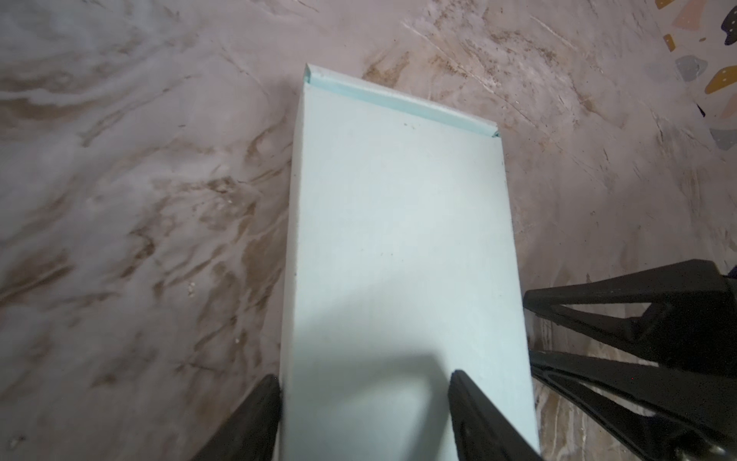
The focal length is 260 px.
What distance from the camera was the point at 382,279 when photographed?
0.10 meters

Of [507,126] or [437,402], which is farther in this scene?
[507,126]

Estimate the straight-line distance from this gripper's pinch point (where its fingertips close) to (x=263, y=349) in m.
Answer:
0.05

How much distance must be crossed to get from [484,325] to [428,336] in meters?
0.03

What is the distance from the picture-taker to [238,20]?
14.2cm

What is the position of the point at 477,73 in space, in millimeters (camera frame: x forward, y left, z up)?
(205, -90, 125)

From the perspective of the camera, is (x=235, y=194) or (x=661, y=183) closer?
(x=235, y=194)

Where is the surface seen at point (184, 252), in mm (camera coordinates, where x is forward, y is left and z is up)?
(111, 77, -4)

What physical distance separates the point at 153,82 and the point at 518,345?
0.20m

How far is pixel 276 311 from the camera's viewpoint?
0.12 metres

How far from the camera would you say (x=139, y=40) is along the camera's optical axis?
122 millimetres

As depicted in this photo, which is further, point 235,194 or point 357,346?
point 235,194

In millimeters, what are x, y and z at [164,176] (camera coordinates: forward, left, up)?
(114, 88, 27)

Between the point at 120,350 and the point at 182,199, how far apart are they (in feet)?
0.20

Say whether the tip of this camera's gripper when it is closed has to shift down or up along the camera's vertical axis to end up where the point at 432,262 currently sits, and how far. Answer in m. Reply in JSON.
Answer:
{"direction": "up", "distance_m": 0.043}

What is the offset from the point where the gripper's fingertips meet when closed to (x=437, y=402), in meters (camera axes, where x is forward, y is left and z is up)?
(0.003, -0.028, -0.005)

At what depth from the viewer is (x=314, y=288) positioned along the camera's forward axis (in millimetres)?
91

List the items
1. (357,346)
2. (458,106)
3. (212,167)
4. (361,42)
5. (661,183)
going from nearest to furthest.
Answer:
1. (357,346)
2. (212,167)
3. (361,42)
4. (458,106)
5. (661,183)

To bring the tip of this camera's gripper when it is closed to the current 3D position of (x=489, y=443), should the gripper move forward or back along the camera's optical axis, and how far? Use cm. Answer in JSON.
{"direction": "back", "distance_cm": 2.9}

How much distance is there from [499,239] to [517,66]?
0.616 feet

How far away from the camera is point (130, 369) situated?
0.10 metres

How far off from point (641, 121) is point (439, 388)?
1.263 feet

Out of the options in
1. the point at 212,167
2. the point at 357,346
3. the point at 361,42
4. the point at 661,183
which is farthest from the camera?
the point at 661,183

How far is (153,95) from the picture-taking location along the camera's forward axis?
11.9 centimetres

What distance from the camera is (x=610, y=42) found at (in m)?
0.30

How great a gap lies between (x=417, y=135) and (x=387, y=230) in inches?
1.92

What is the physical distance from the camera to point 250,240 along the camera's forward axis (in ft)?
0.40
